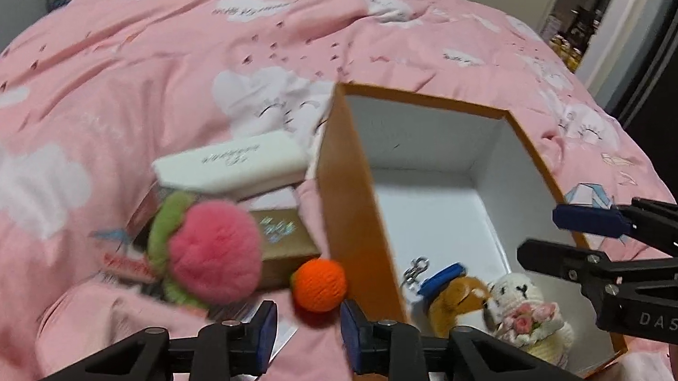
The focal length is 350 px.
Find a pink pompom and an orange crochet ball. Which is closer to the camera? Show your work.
Pink pompom: at (216, 248), depth ≈ 24.1 cm
Orange crochet ball: at (318, 283), depth ≈ 26.6 cm
Compare the depths: 24.1 < 26.6
Closer: pink pompom
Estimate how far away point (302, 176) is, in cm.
37.9
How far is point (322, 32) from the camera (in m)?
0.593
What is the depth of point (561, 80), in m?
0.818
